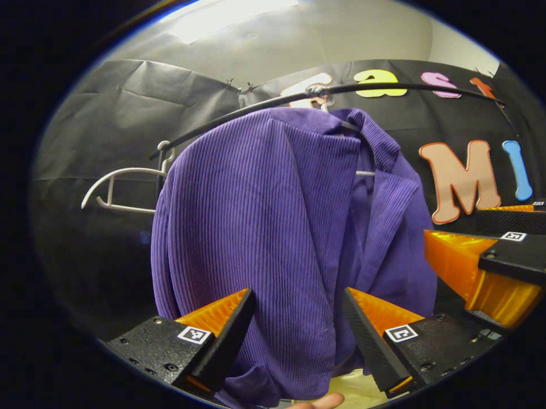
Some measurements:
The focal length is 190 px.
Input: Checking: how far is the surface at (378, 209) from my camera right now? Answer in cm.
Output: around 18 cm
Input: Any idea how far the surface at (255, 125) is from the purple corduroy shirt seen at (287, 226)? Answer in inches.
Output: around 5 in
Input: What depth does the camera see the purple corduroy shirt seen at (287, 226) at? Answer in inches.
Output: around 6 in
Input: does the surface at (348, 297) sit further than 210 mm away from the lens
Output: no
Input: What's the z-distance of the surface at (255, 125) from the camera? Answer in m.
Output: around 0.17 m
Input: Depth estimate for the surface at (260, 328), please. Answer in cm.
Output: around 13 cm
